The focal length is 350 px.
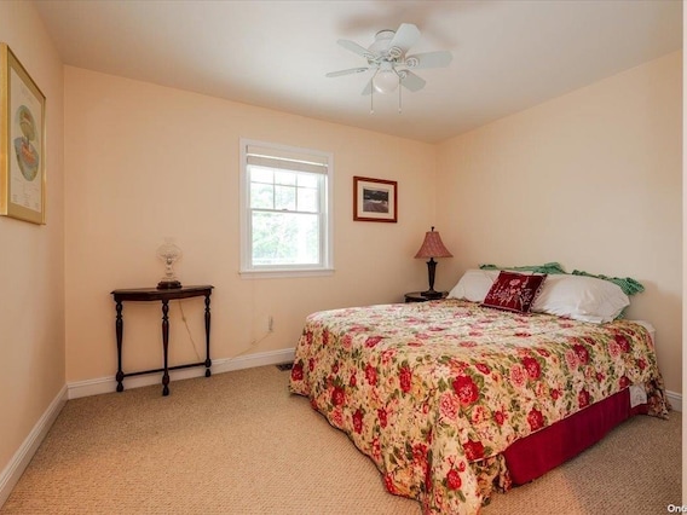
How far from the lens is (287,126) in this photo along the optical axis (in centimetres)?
353

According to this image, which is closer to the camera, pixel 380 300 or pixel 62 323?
pixel 62 323

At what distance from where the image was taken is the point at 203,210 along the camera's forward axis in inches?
125

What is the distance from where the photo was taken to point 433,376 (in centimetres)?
149

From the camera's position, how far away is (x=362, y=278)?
13.1 feet

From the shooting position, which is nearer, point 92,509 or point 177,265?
point 92,509

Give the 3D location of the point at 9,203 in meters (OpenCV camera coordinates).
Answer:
(-1.53, -0.25, 1.61)

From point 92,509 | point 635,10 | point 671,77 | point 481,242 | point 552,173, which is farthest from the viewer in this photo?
point 481,242

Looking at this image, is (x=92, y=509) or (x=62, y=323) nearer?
(x=92, y=509)

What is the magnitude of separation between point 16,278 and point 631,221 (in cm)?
396

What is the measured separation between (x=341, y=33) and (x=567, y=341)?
2312 mm

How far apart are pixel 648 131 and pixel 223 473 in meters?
3.59

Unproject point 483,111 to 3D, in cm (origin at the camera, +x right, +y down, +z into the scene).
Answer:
(140, -145, 344)

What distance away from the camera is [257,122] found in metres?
3.39

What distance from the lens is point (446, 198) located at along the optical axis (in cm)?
431

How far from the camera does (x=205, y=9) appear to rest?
2030 mm

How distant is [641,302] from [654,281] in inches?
7.4

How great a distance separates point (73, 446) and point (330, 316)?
1.68 m

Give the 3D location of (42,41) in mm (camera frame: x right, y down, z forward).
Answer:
(-1863, -1340, 2180)

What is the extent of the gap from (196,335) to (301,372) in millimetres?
1127

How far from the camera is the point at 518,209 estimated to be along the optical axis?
11.3 ft

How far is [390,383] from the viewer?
170cm

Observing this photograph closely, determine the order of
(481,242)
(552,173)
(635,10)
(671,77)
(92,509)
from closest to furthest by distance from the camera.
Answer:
(92,509) → (635,10) → (671,77) → (552,173) → (481,242)
